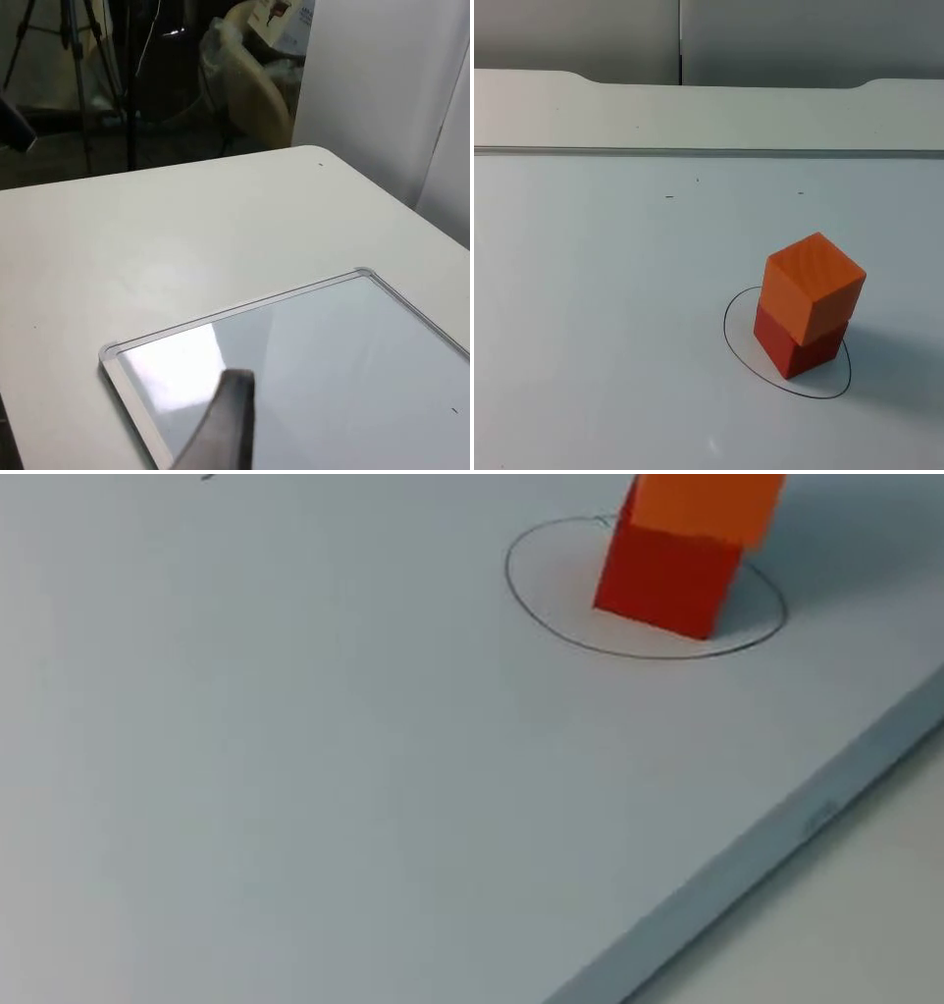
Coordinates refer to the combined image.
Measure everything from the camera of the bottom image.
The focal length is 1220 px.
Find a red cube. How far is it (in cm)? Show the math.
Pixel: (663, 576)
Edges: (611, 541), (729, 587)
Size in the image = √((729 - 611)² + (587 - 541)²) = 127 px
Real size ≈ 5.0 cm
Depth = focal length · real size / size in the image = 1220 · 5.0 / 127 = 48.0 cm
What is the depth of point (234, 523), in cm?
55.6
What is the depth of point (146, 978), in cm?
41.9
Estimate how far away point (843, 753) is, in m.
0.485
